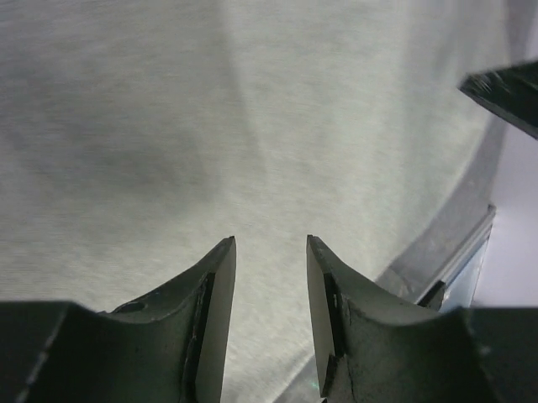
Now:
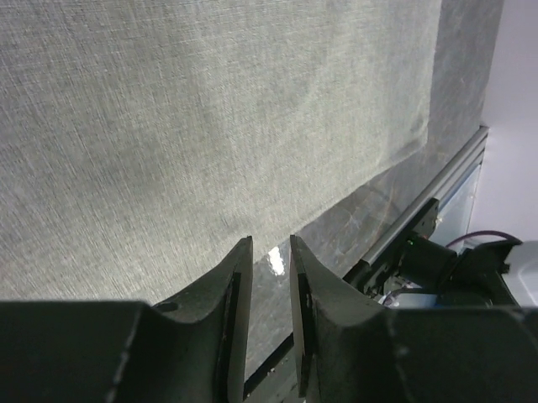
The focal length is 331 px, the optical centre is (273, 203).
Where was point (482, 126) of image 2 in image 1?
[490, 206]
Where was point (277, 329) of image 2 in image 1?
out of view
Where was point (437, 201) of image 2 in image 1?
[444, 283]
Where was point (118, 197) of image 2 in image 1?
hidden
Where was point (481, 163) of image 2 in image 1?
[488, 238]
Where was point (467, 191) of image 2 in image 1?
[474, 264]
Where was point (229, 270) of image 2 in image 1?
on the gripper
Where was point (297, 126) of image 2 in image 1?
hidden
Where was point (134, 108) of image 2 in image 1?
hidden
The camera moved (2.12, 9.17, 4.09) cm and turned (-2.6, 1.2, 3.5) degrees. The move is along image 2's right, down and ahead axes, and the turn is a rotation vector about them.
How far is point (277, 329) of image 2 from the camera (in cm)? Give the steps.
Same point in image 1: out of view, so can't triangulate
Depth by eye ≈ 31.3 cm
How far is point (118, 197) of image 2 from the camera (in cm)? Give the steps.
Same point in image 1: hidden, so can't triangulate
Depth by eye ≈ 16.2 cm
